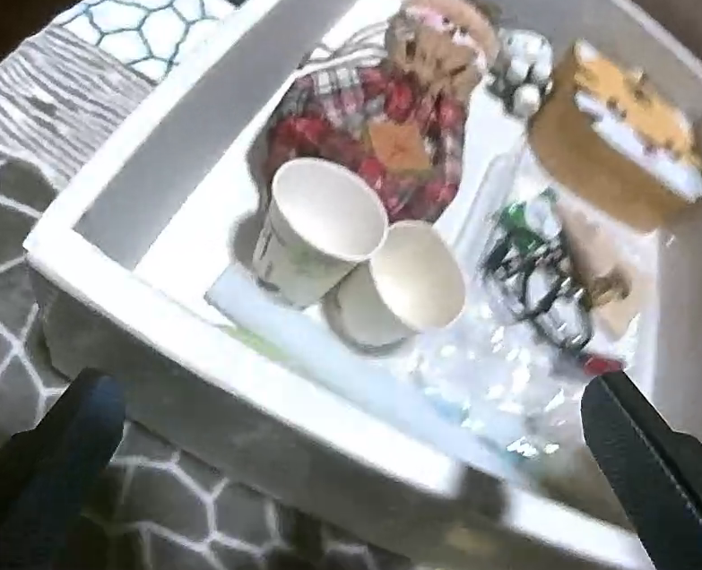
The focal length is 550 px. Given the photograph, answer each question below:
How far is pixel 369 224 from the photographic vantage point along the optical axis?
0.22 meters

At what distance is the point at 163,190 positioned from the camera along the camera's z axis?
19.0 cm

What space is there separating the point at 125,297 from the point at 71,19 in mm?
248

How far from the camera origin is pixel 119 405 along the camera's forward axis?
105mm

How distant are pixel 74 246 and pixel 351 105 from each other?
8.18 inches

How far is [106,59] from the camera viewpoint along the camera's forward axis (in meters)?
0.27

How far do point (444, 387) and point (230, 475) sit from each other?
0.365 ft

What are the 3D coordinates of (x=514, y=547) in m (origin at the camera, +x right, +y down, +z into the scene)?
(0.052, 0.087, 0.160)

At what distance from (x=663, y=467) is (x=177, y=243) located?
0.684ft

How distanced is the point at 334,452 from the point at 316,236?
0.315 feet

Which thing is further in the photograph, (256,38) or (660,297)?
(660,297)

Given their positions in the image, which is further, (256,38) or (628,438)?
(256,38)

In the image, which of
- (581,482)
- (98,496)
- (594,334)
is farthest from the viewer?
(594,334)

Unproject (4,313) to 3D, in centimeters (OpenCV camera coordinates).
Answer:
(-14.5, 1.6, 20.0)

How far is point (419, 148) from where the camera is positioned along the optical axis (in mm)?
298

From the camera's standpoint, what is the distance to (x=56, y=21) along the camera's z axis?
268mm

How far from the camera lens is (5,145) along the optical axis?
227 mm

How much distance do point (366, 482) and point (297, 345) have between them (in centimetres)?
9.0

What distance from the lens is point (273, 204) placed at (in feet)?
0.67

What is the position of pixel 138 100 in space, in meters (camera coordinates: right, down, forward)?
(-0.115, -0.096, 0.269)

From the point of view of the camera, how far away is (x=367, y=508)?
17.5cm

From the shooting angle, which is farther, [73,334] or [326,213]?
[326,213]

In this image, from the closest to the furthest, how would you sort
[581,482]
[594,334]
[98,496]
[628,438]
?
1. [628,438]
2. [98,496]
3. [581,482]
4. [594,334]
